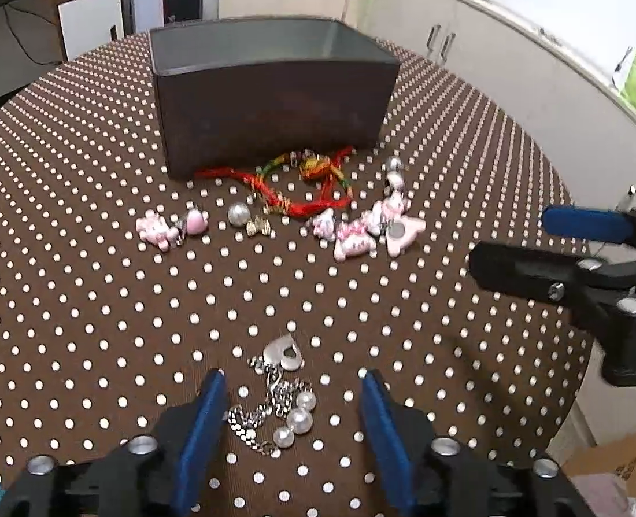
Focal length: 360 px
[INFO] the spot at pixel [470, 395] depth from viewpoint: 0.143 meters.
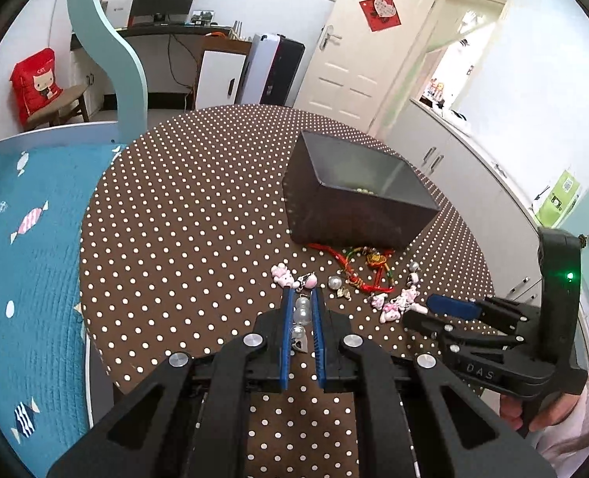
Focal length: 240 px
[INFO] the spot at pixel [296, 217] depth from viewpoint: 0.213 meters.
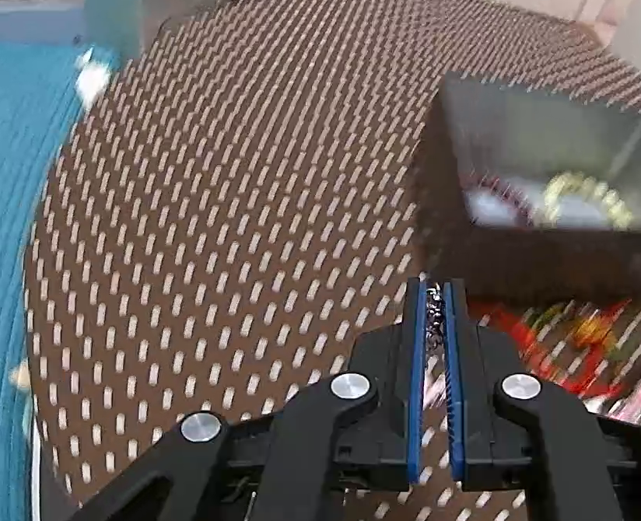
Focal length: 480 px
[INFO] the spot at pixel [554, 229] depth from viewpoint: 0.174 meters.
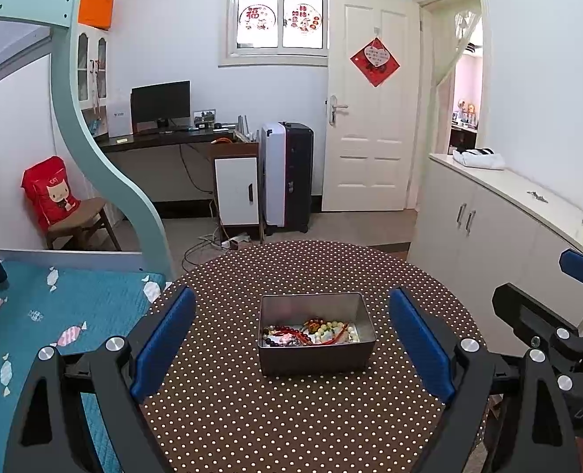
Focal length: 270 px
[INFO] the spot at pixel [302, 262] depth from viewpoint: 0.566 meters.
